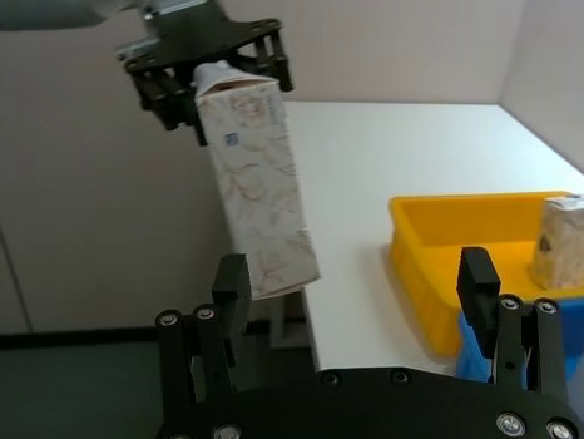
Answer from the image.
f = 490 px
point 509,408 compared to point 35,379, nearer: point 509,408
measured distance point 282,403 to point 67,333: 126.2 centimeters
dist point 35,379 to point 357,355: 99.9 centimeters
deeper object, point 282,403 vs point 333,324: point 333,324
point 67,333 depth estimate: 123.7 centimeters
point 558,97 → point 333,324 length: 64.9 centimeters
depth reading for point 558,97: 84.6 centimeters
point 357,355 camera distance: 46.4 centimeters
